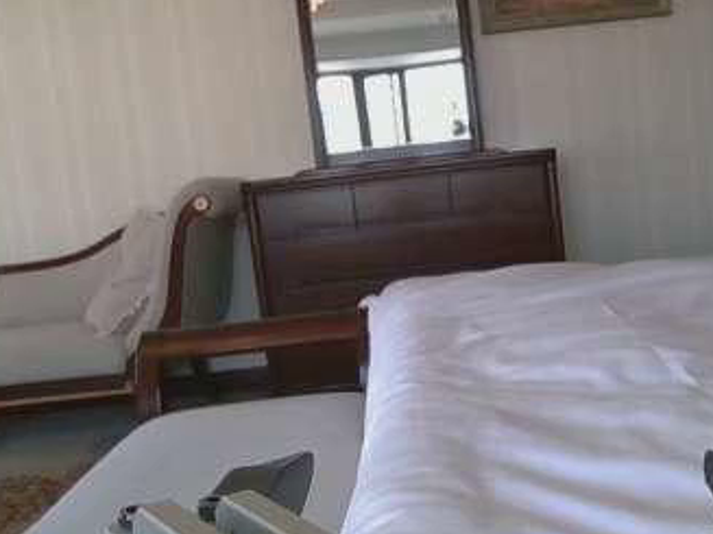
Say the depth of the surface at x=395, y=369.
1093 mm
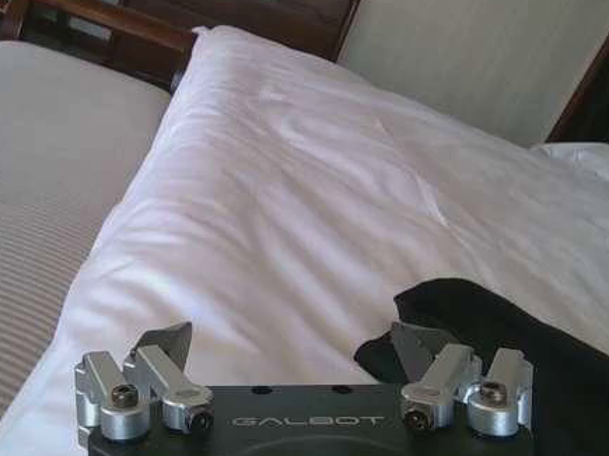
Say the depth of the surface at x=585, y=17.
3381 mm
